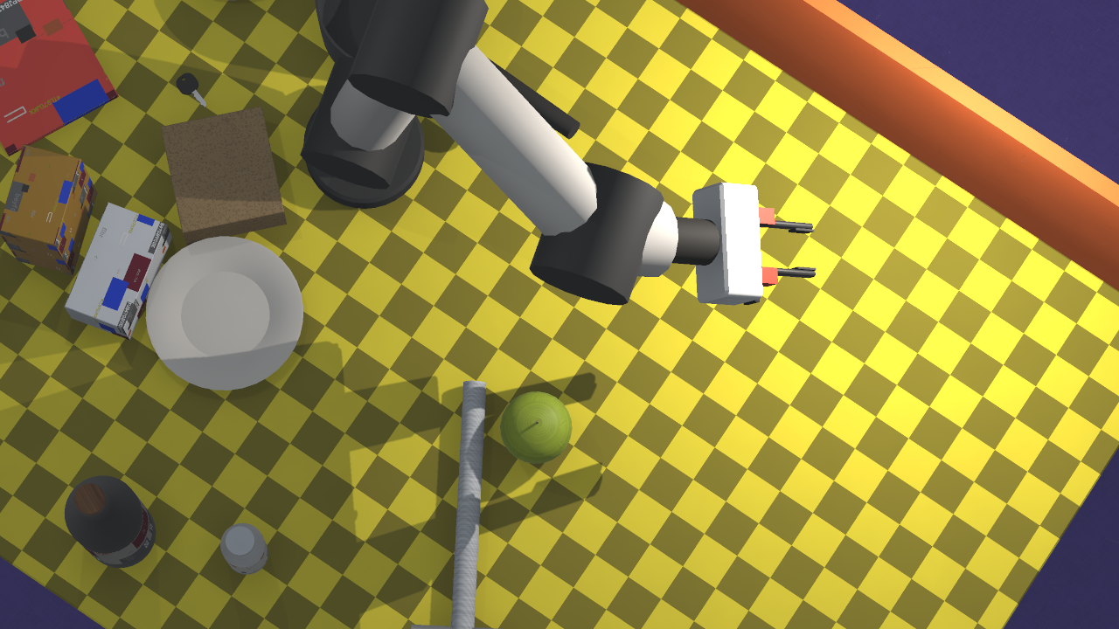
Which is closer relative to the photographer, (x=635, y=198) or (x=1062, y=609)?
(x=635, y=198)

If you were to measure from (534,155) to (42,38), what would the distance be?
2.438ft

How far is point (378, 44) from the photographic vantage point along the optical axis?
8.847 ft

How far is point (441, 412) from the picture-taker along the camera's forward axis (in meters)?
3.189

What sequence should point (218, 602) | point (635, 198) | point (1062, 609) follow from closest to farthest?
point (635, 198) → point (218, 602) → point (1062, 609)

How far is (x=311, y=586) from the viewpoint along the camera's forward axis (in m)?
3.147

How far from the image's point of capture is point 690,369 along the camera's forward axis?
3.211m

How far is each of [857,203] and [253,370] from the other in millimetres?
695

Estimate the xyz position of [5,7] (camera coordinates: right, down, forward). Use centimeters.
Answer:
(-61.6, -34.2, 324.1)

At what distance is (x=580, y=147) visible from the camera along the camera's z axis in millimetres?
3252

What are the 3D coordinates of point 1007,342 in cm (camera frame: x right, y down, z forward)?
(49.7, 3.1, 323.3)

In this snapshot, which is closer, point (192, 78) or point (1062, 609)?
point (192, 78)

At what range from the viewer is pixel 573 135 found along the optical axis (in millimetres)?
3254

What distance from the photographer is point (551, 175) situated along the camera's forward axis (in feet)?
9.098

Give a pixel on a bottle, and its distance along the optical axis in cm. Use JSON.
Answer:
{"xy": [110, 521], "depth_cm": 292.3}

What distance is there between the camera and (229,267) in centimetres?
320.2

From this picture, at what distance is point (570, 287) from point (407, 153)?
420 mm

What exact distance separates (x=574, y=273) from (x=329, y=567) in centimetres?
55.0
